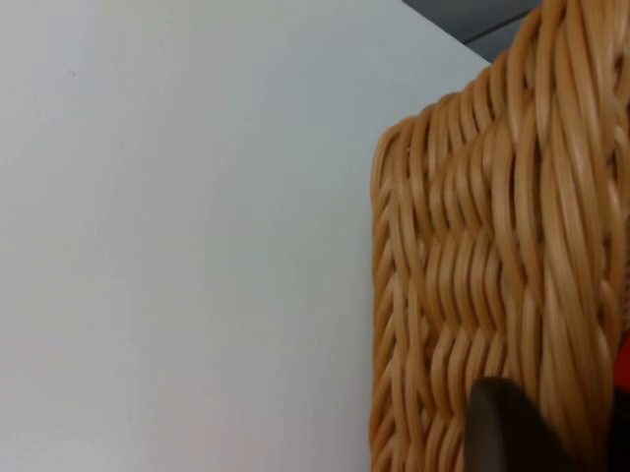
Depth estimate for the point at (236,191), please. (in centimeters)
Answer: It's about 21.0 cm away.
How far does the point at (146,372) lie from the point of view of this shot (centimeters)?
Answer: It's 18.1 cm away.
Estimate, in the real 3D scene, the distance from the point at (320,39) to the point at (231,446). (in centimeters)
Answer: About 15.8 cm.
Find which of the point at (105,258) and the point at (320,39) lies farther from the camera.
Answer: That would be the point at (320,39).
